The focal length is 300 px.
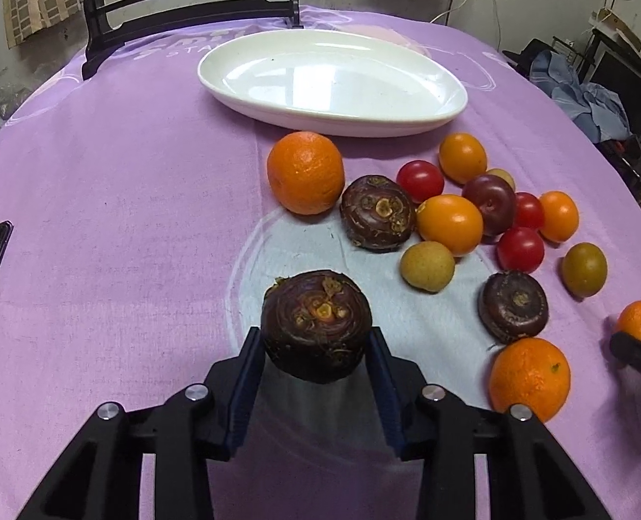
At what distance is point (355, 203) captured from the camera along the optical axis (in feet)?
0.505

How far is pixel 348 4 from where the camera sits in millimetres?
796

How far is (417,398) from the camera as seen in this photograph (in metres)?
0.073

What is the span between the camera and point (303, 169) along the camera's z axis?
142mm

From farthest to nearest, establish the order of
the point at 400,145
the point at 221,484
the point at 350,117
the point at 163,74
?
the point at 163,74 > the point at 400,145 > the point at 350,117 > the point at 221,484

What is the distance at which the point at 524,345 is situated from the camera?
4.37 inches

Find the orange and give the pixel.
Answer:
(638, 322)

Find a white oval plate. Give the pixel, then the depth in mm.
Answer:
(332, 81), 263 mm

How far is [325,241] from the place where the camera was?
0.536 ft

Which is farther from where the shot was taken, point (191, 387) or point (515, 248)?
point (515, 248)

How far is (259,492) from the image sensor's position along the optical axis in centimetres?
9.2

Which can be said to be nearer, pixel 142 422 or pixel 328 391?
pixel 142 422

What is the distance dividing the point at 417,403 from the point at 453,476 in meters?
0.027

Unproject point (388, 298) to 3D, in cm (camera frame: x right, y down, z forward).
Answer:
(3.4, 1.9, 14.7)

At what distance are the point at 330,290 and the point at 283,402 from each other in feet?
0.169

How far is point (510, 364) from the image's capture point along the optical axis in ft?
0.355

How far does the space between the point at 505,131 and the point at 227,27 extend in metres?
0.447

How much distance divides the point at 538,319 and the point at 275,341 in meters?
0.130

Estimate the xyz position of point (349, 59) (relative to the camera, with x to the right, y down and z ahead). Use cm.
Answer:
(3.7, -24.1, 30.4)

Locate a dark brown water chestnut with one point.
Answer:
(317, 324)
